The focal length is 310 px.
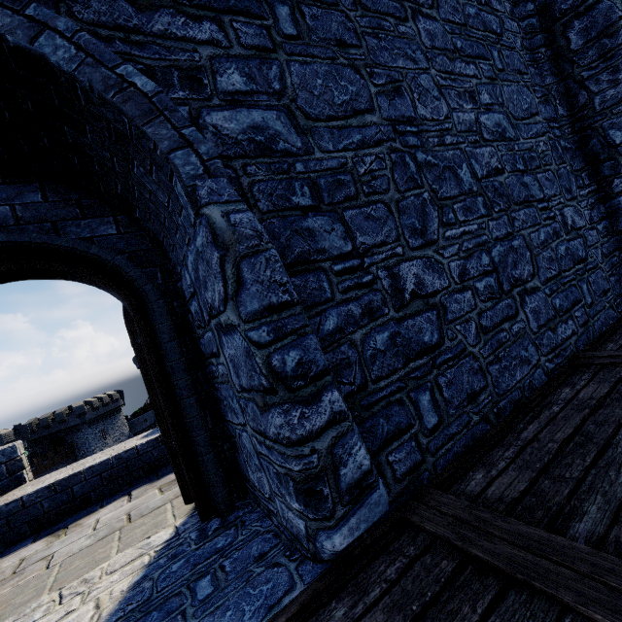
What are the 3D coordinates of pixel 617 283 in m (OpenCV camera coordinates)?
(4.84, -0.44, 4.91)

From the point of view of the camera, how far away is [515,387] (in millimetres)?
3193

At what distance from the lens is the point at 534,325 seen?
3572 mm

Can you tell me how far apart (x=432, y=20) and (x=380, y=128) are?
7.04 feet

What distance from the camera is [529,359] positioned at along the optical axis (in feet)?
11.2

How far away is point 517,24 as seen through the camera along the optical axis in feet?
16.4

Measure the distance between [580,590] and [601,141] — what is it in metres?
6.47

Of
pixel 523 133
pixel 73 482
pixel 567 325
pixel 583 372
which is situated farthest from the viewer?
pixel 73 482

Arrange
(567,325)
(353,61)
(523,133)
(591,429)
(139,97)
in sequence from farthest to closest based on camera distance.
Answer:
(523,133), (567,325), (353,61), (591,429), (139,97)

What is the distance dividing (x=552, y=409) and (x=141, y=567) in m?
3.93

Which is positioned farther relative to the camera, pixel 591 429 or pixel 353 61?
pixel 353 61

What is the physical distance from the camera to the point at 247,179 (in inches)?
87.4

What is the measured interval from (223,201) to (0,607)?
13.3 feet

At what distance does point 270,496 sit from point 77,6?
348 centimetres

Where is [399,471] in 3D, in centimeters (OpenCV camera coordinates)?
(67, 121, 234)

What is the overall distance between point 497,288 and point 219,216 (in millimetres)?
2998

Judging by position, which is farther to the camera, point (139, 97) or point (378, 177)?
point (378, 177)

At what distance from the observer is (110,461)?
504 cm

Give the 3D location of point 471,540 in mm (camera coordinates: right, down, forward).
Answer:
(929, 1328, 1797)

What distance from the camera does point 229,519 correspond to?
2906mm

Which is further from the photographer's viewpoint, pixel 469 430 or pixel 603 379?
pixel 603 379

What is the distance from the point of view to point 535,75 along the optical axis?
16.3 feet

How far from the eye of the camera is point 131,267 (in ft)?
9.39
